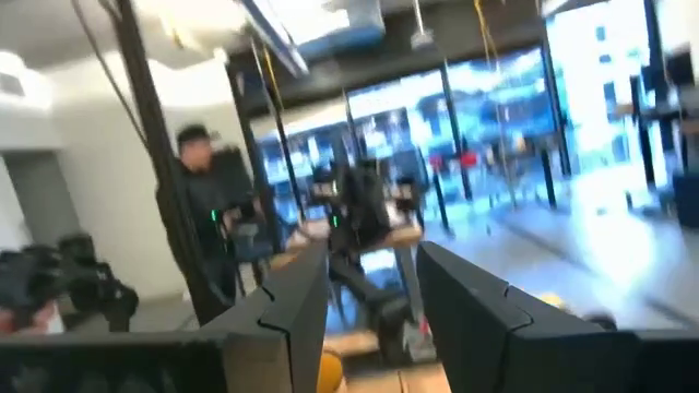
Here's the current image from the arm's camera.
distance from the surface at (250, 86) to the surface at (440, 251): 4.32 m
the surface at (250, 86) or the surface at (440, 251) nearer camera: the surface at (440, 251)
viewer distance to the surface at (454, 159): 4.46 m
lens-to-surface at (139, 268) distance: 3.80 m
the surface at (488, 157) depth (from camera): 4.47 m
the surface at (426, 153) camera distance: 4.43 m
depth reading for the surface at (516, 117): 4.38 m
